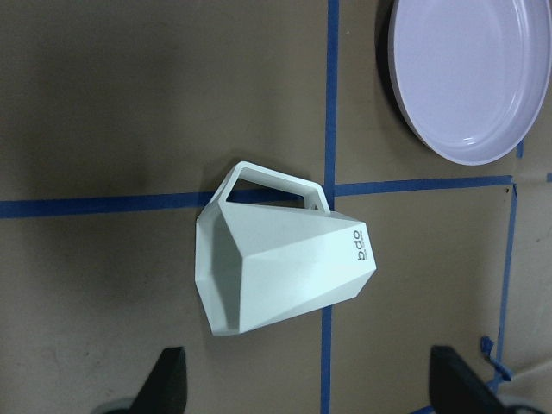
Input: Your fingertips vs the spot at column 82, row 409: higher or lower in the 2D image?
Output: Higher
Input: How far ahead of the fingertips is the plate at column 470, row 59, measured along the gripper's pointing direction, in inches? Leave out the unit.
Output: 8.7
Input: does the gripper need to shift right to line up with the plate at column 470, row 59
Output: Yes
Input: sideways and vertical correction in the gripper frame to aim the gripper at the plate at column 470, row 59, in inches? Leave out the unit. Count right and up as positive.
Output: 6.4, 6.7
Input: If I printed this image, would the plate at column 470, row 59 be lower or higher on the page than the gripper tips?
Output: Higher
